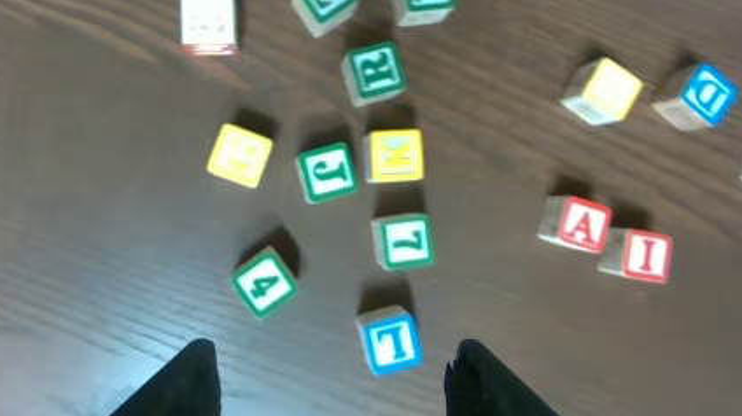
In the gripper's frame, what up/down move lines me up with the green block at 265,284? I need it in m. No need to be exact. Down: 0.13 m
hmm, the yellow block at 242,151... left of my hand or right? Left
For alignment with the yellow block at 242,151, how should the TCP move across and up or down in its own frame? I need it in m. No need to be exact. Left: 0.05 m, then down: 0.06 m
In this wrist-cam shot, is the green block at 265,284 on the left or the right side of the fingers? Left
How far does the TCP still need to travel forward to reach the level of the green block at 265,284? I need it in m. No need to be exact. 0.20 m
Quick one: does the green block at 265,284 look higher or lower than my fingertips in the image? Higher
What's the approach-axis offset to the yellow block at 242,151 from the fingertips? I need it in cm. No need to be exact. 23 cm
